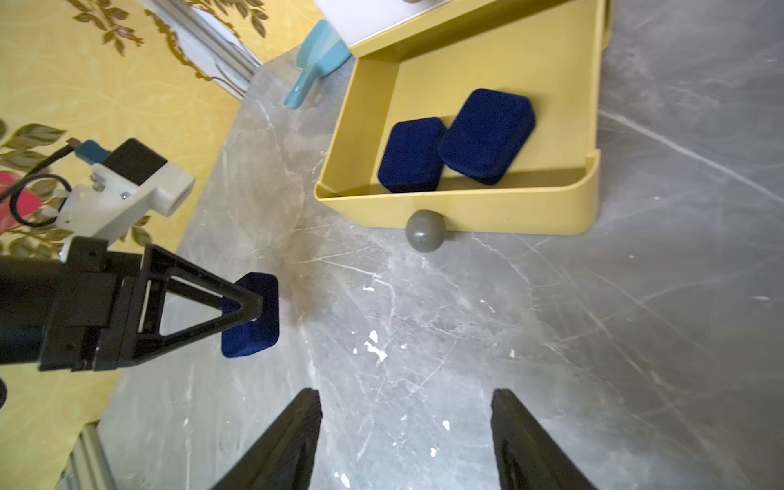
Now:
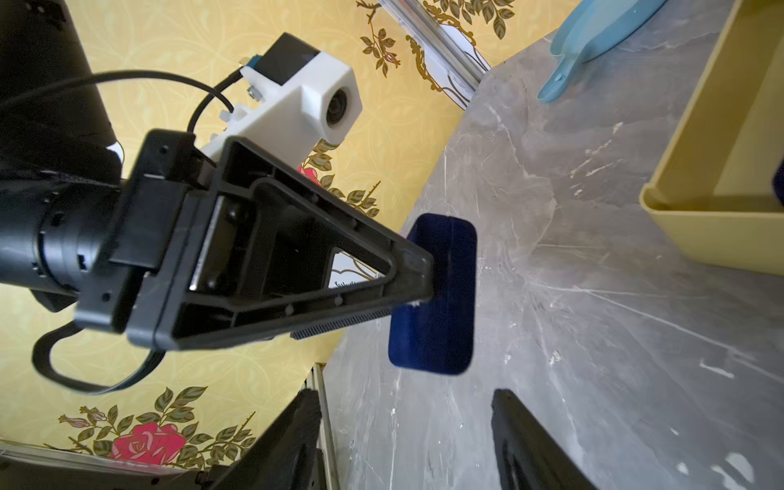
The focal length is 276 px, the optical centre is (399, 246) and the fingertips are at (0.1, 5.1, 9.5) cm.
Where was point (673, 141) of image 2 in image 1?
[330, 152]
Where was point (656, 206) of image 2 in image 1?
[328, 195]
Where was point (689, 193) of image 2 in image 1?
[350, 185]
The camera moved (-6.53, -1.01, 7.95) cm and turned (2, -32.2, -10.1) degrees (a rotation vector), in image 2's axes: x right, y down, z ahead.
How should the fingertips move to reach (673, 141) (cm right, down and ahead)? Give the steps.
Match in image 1: (330, 152)
Lens distortion: small
Corrected for the turn = (330, 152) rotated by (-2, 32.2, 10.1) degrees = (506, 163)
Parallax in x = 506 - 673 = -167 px
Pixels from centre = 506 - 399 = 107 px
Depth = (focal length * move right - pixels from centre * move ahead) / parallax = (276 * (-6.53) - 107 * 7.95) / (-167) = (-1802.28 - 850.65) / (-167) = -2652.93 / (-167) = 15.9 cm
Right of the camera ≈ 15.8 cm
Down from the camera ≈ -5.7 cm
From the fingertips = (right, down, depth) - fingertips = (15.8, -5.7, 15.9) - (0.1, 5.1, 9.5) = (15.7, -10.8, 6.4) cm
Between the fingers? no
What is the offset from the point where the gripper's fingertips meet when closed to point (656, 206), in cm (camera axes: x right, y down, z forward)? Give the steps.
Match in image 1: (328, 195)
Lens distortion: small
Corrected for the turn = (328, 195) rotated by (-2, 32.2, 10.1) degrees = (496, 206)
Parallax in x = 496 - 656 = -160 px
Pixels from centre = 496 - 399 = 97 px
Depth = (focal length * move right - pixels from centre * move ahead) / parallax = (276 * (-6.53) - 97 * 7.95) / (-160) = (-1802.28 - 771.15) / (-160) = -2573.43 / (-160) = 16.1 cm
Right of the camera = (x - centre x) * depth / focal length = (656 - 399) * 16.1 / 276 = 15.0 cm
Down from the camera = (y - centre y) * depth / focal length = (206 - 246) * 16.1 / 276 = -2.3 cm
From the fingertips = (right, down, depth) - fingertips = (15.0, -2.3, 16.1) - (0.1, 5.1, 9.5) = (14.9, -7.4, 6.6) cm
Between the fingers? no
